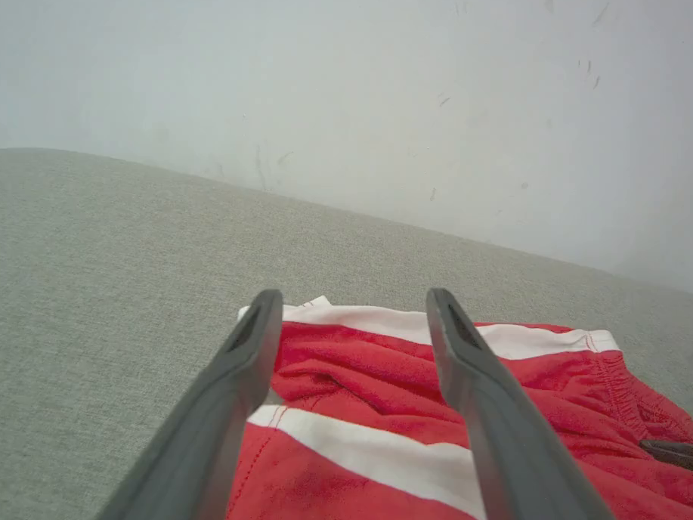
Input: How much farther away does the surface at (359,316) sit than the garment at (369,376)?
Output: 3.3 centimetres
Input: Work out how far the surface at (605,347) is from the camera's viewpoint.
Output: 23.1 centimetres
Input: Estimate how far from the lens the surface at (298,384) is.
Output: 18.7 centimetres
Input: Compute the depth of the surface at (629,434) in camera coordinates.
Output: 19.0 centimetres
Input: What's the depth of the surface at (193,500) in this frame?
Output: 5.6 centimetres
